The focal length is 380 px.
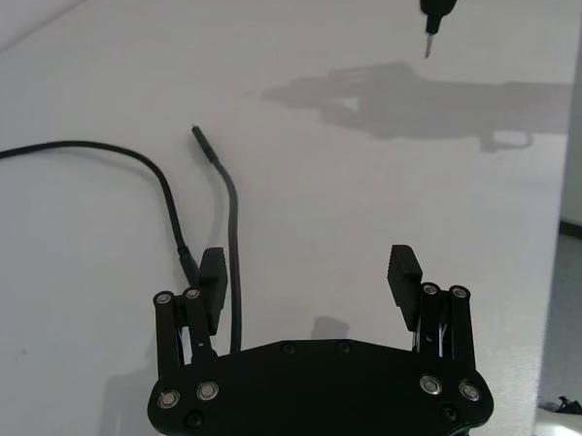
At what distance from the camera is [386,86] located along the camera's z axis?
0.314 metres

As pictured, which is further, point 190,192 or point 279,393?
point 190,192

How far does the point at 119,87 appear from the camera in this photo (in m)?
0.332

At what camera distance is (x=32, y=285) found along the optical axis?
8.44 inches

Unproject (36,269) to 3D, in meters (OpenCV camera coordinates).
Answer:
(-0.148, 0.030, 0.221)

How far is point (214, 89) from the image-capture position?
32.3cm

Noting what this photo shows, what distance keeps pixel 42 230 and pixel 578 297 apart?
1213 millimetres

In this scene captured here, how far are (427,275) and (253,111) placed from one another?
18.2cm

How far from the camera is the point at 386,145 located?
0.272 metres

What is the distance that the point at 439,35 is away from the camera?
0.360 metres

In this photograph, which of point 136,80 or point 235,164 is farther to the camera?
point 136,80

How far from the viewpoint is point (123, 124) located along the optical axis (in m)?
0.300

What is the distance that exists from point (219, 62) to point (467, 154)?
229 millimetres

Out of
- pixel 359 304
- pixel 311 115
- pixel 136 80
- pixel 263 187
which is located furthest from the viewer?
pixel 136 80

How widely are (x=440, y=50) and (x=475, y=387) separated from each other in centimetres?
32.4

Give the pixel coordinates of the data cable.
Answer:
(234, 222)

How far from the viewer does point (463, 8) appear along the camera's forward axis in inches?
15.41

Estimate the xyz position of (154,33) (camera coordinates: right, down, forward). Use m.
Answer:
(-0.138, -0.187, 0.388)
